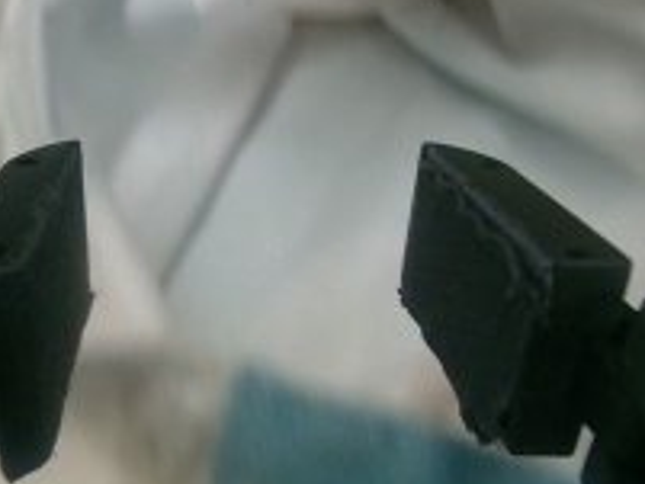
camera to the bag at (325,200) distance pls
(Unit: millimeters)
231 millimeters
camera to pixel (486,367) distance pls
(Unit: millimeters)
92 millimeters
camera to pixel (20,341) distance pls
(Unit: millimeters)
76 millimeters
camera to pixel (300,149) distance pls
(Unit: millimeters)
240 millimeters
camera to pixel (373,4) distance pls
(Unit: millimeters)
255 millimeters
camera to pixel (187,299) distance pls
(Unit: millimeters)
209 millimeters
